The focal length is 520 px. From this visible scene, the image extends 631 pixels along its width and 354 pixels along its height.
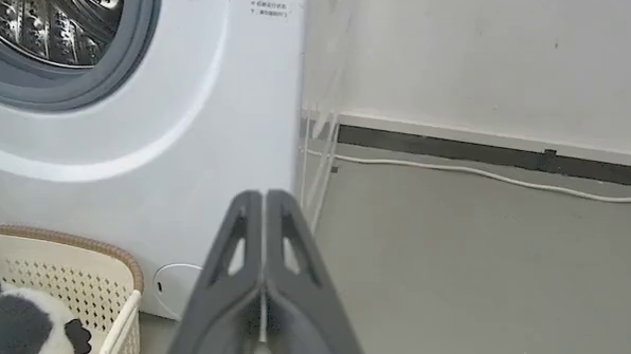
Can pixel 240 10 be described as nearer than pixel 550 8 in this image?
Yes

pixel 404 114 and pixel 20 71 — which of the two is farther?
pixel 404 114

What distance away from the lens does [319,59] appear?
494 mm

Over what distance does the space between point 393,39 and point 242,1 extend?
57.6 centimetres

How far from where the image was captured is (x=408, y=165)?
40.68 inches

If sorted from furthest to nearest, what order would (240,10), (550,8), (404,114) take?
(404,114) → (550,8) → (240,10)

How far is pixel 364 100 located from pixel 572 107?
355 mm

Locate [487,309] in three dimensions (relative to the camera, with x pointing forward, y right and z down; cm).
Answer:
(76.3, 23.8, 18.6)

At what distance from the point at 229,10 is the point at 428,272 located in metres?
0.545

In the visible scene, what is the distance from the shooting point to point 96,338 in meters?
0.629

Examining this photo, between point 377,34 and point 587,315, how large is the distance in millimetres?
546

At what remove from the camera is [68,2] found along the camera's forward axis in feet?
1.626

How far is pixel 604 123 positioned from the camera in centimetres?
96.3

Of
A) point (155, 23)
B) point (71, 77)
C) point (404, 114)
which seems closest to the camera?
point (155, 23)

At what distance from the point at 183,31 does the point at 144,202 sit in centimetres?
19.7

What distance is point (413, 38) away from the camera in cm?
92.5

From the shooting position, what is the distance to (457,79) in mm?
957

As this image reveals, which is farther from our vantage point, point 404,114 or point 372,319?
point 404,114

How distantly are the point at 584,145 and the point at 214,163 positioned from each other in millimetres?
762

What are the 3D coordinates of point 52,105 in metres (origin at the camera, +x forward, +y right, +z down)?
(0.515, -0.276, -0.076)

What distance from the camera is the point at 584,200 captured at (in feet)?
3.220

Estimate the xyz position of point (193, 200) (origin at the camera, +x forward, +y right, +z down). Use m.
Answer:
(0.527, -0.127, 0.024)

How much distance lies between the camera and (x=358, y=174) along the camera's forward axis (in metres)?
1.003
